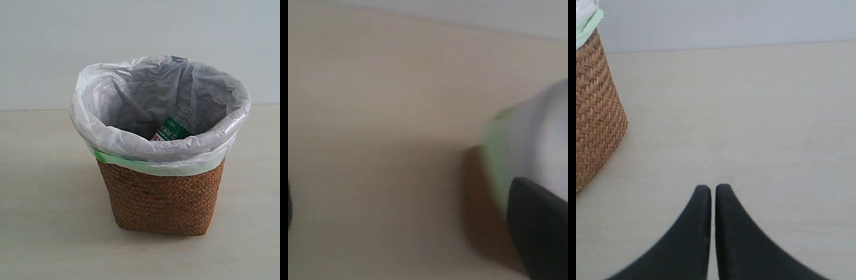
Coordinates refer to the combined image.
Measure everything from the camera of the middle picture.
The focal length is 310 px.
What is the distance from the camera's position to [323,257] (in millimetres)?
408

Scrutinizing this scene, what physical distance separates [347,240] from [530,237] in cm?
35.9

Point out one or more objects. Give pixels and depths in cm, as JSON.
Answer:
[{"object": "wastebasket", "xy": [546, 138], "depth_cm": 27.2}]

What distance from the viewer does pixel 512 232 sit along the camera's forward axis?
12.7 cm

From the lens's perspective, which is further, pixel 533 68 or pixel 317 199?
pixel 533 68

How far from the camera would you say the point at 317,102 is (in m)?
0.45

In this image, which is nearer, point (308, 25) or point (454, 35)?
point (308, 25)

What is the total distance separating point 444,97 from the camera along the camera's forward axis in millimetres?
531

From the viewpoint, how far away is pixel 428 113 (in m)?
0.51

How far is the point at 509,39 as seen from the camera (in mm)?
617

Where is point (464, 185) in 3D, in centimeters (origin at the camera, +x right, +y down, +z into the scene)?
(5.8, 7.2, 50.1)

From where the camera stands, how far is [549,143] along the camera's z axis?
0.883 ft

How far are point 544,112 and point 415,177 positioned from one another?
0.800 ft

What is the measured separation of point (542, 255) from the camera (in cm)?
10.5

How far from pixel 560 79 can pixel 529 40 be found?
0.10m

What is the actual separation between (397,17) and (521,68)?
0.844 feet

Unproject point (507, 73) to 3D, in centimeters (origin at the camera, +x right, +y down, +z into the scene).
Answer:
(15.0, -12.6, 59.2)

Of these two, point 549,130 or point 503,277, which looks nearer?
point 549,130
